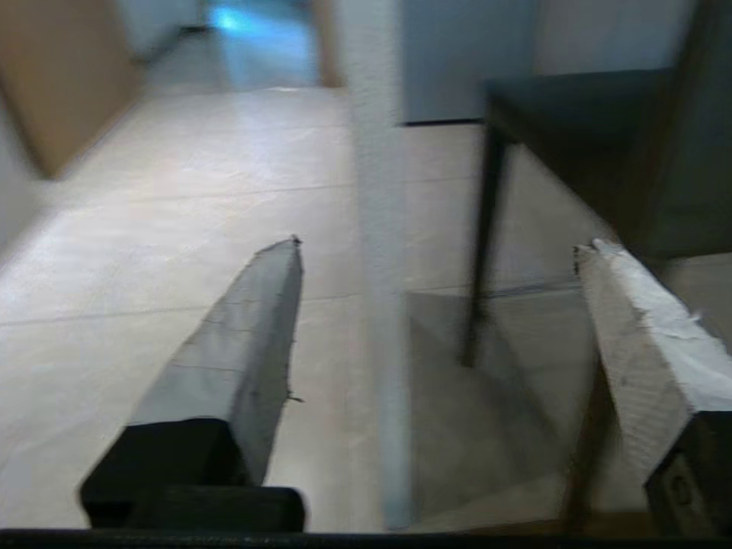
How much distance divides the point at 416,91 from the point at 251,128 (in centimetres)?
72.5

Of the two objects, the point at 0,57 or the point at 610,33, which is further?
the point at 610,33

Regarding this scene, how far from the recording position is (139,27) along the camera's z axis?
3.158m

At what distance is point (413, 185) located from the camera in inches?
65.45

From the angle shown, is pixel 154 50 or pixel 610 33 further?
pixel 154 50

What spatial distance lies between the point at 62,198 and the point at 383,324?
1.618 m

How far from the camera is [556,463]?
2.682 ft

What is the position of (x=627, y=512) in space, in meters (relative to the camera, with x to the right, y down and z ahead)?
(0.410, 0.373, 0.743)

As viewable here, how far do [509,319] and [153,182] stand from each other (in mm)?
1332

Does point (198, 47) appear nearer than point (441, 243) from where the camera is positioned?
No

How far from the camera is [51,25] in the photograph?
1.859 metres

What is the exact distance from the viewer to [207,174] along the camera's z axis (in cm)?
182.6

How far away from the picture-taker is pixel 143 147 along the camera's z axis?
80.91 inches

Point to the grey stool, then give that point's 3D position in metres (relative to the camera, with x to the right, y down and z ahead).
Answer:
[573,130], at (0.230, -0.159, 0.536)

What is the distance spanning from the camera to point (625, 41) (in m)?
2.002

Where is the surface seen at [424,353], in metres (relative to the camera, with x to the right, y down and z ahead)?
(0.125, 0.167, 1.042)

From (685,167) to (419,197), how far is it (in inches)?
49.92

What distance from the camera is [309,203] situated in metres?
1.607
